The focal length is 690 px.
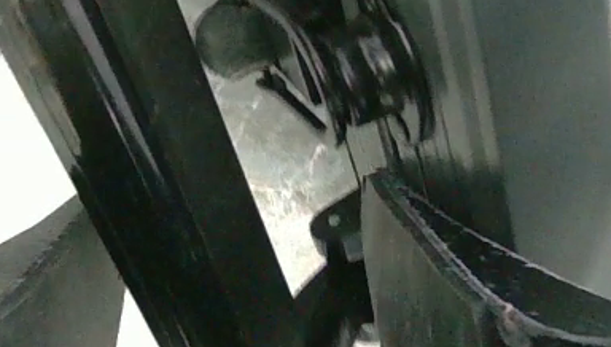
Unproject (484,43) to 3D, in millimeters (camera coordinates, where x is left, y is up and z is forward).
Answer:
(-24, 18, 95)

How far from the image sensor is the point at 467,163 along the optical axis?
4.42 inches

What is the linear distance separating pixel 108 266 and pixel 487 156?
0.072 metres

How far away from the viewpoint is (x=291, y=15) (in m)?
0.125

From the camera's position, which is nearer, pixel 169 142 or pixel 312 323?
pixel 169 142

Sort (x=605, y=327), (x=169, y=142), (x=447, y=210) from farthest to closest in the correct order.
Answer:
1. (x=447, y=210)
2. (x=169, y=142)
3. (x=605, y=327)

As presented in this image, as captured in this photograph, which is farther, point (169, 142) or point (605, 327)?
point (169, 142)

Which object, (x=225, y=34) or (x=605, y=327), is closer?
(x=605, y=327)

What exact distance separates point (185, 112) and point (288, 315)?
4.6 centimetres

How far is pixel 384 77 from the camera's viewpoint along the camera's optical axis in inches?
4.44

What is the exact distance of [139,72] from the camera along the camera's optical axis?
92mm

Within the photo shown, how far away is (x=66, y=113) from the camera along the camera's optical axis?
88 millimetres

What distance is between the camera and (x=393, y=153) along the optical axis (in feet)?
0.445

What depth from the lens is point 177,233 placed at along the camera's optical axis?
100 mm

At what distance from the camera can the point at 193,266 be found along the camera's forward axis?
0.104 meters

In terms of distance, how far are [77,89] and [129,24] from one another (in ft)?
0.037

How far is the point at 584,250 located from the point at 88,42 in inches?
3.39

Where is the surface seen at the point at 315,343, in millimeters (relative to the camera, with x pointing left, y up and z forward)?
(-2, -32, 136)

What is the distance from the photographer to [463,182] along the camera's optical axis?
11.6cm

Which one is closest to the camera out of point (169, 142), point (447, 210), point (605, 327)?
point (605, 327)

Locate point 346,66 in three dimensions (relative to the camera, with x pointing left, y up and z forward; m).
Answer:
(-0.007, 0.018, 0.114)
